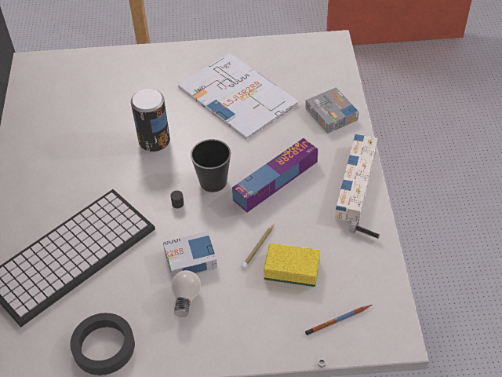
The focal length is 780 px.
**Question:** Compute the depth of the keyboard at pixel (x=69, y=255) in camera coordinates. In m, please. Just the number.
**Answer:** 1.4

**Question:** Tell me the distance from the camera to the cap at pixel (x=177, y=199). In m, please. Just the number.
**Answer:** 1.5

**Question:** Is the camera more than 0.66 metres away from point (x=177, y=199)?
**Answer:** yes

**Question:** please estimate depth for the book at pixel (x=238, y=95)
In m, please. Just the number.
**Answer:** 1.7

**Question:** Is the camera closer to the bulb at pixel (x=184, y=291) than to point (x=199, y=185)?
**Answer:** yes

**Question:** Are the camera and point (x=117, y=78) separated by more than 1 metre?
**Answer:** yes

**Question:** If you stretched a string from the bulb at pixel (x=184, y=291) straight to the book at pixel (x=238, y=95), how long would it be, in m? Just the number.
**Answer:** 0.5

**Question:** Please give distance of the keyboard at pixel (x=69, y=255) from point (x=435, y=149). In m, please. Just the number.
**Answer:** 1.4

